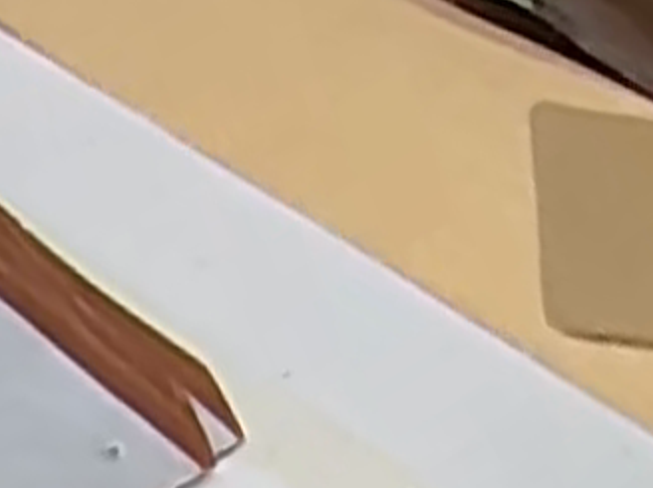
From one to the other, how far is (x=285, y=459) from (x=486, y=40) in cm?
30.2

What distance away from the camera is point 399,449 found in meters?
0.560

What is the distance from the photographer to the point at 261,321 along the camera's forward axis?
0.607 metres

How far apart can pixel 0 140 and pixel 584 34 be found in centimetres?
30.5

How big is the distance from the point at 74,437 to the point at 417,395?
0.439 ft

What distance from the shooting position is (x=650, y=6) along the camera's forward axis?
0.818m

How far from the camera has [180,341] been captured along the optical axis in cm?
59.5

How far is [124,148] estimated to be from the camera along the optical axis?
68.0 cm

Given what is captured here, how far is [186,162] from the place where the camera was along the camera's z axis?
67.7 cm

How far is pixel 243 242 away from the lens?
2.083 feet

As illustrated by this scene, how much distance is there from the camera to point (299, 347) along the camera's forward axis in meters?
0.600

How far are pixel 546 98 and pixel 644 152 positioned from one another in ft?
0.184

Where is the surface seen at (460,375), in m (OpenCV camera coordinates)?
(0.051, 0.050, 0.590)

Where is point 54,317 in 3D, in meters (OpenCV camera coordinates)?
(-0.100, 0.027, 0.565)

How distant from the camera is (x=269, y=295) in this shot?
0.616m

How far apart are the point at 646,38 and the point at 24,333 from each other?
399 millimetres

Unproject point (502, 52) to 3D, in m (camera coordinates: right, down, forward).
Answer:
(0.089, -0.096, 0.772)

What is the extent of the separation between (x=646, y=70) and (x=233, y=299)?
0.924 feet
